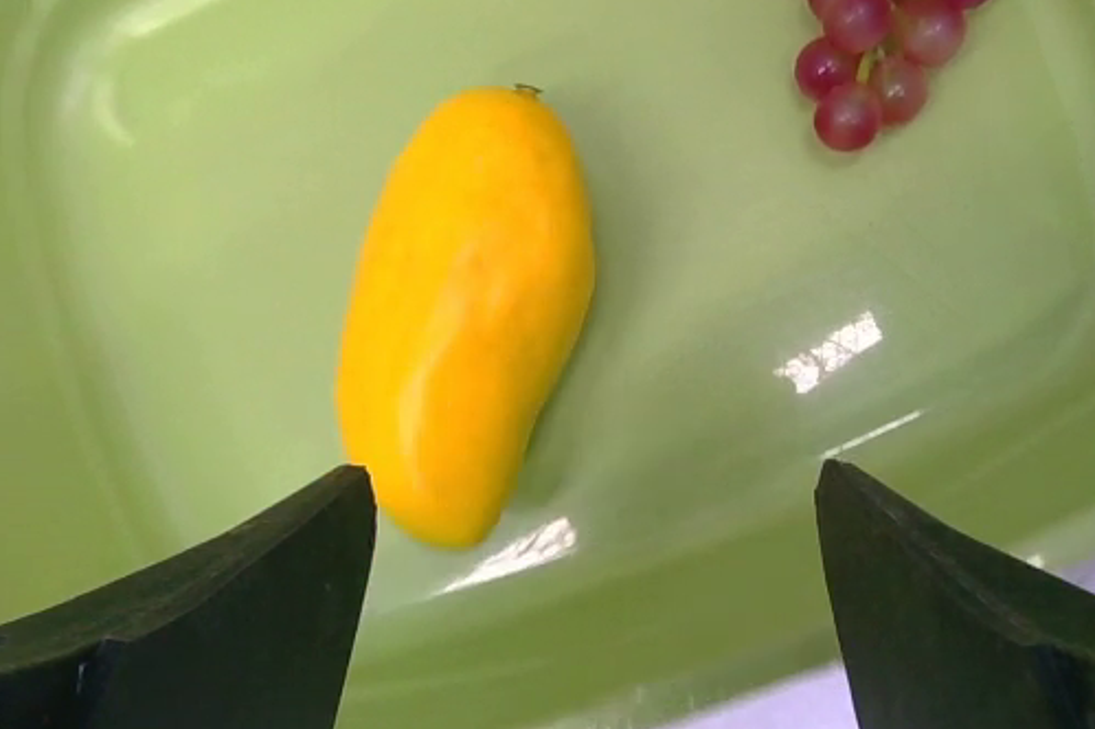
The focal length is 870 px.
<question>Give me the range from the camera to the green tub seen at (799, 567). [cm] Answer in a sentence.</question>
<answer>The distance from the camera to the green tub seen at (799, 567) is 21.4 centimetres.</answer>
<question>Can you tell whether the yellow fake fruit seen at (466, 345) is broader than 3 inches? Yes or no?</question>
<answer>No</answer>
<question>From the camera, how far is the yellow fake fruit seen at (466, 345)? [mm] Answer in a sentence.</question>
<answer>The yellow fake fruit seen at (466, 345) has a depth from the camera of 211 millimetres.</answer>
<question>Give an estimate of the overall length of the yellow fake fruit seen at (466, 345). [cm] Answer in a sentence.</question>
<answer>Along its longest axis, the yellow fake fruit seen at (466, 345) measures 11.3 centimetres.</answer>
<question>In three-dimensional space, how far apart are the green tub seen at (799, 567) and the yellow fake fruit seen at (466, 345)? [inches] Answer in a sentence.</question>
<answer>Going straight from the green tub seen at (799, 567) to the yellow fake fruit seen at (466, 345) covers 3.9 inches.</answer>
